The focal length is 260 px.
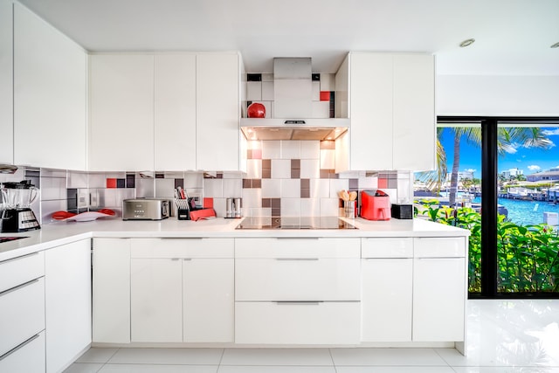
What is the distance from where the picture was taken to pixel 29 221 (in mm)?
1761

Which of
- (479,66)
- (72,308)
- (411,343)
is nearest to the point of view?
(72,308)

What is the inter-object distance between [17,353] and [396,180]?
2.92 m

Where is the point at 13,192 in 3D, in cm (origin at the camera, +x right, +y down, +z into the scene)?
(-183, 4, 179)

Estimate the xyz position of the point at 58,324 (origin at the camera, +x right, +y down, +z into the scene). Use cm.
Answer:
(-129, 81, 153)

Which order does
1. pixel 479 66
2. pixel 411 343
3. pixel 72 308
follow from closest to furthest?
pixel 72 308 → pixel 411 343 → pixel 479 66

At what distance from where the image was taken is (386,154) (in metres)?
2.17

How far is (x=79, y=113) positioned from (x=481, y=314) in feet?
12.8

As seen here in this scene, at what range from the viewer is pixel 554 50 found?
7.13ft

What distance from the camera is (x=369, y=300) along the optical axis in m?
1.82

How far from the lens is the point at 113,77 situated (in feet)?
6.98

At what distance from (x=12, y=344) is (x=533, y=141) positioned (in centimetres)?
449

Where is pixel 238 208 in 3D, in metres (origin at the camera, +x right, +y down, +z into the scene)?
(-0.39, 0.20, 2.43)

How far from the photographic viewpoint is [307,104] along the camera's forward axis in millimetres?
2189

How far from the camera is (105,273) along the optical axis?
70.7 inches

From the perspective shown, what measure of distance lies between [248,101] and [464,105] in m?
2.19

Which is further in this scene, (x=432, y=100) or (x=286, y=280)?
(x=432, y=100)

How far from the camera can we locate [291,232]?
1.80 metres

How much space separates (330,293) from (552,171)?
2.92 m

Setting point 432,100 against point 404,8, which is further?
point 432,100

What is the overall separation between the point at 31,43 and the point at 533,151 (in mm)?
4485

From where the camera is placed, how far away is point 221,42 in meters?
2.02

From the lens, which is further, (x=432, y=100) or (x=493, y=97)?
(x=493, y=97)
